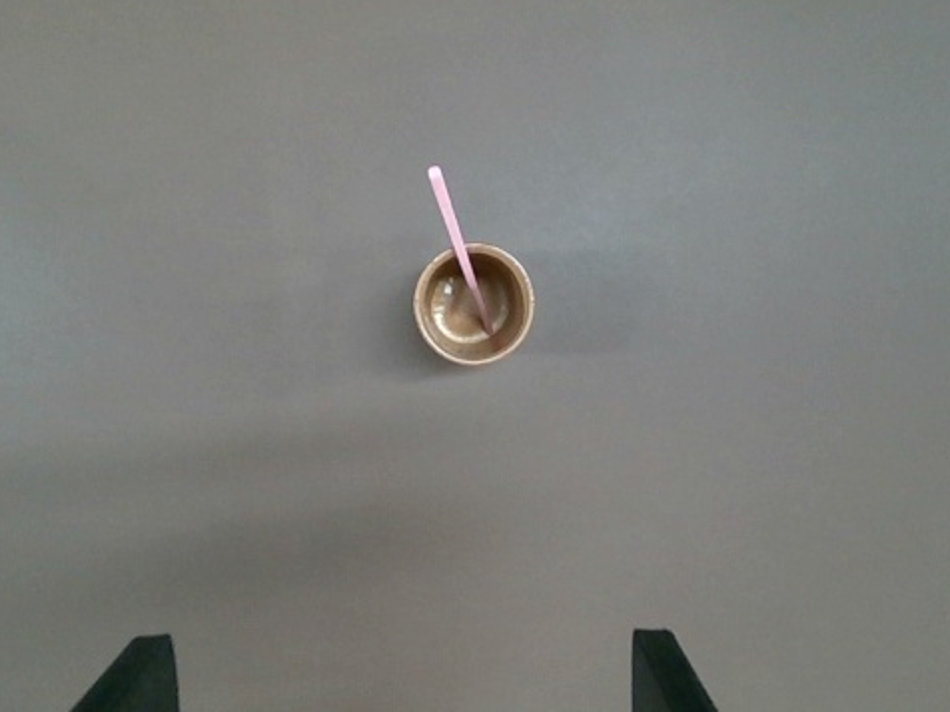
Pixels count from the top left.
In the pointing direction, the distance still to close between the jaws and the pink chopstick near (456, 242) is 361 mm.
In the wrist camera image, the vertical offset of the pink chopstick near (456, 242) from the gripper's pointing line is 99 mm up.
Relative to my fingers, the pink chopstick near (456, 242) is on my right.
